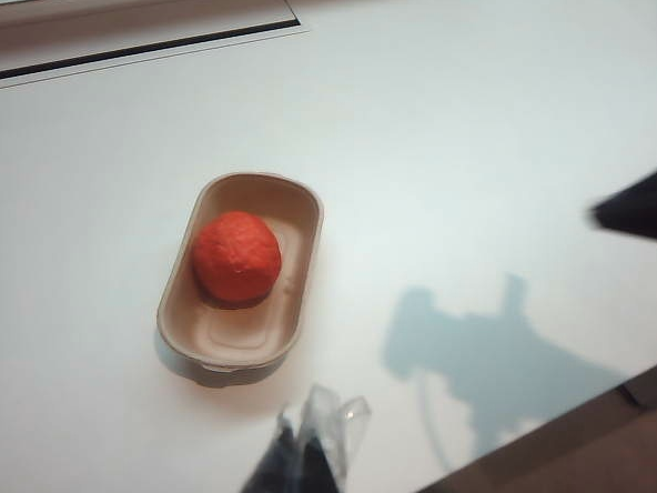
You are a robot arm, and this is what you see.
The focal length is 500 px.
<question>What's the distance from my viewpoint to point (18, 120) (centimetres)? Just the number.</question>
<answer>56.0</answer>
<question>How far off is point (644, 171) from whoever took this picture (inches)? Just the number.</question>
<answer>23.4</answer>
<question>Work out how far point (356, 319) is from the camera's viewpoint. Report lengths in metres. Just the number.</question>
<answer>0.462</answer>
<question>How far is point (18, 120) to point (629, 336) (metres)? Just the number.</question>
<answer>0.667</answer>
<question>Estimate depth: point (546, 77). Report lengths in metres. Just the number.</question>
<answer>0.678</answer>
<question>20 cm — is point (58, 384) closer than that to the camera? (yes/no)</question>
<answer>no</answer>
